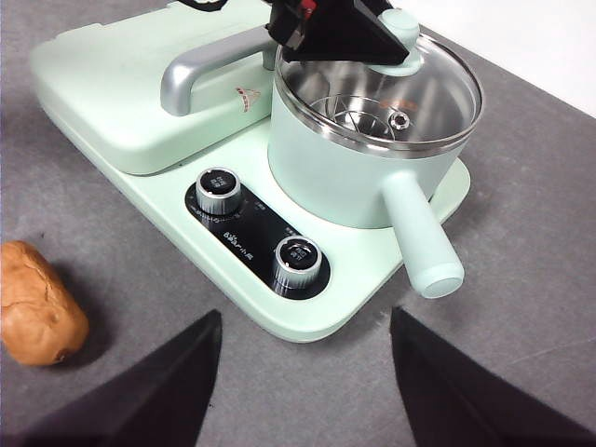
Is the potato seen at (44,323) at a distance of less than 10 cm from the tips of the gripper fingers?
no

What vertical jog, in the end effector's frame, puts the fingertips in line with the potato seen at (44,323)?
down: 8.4 cm

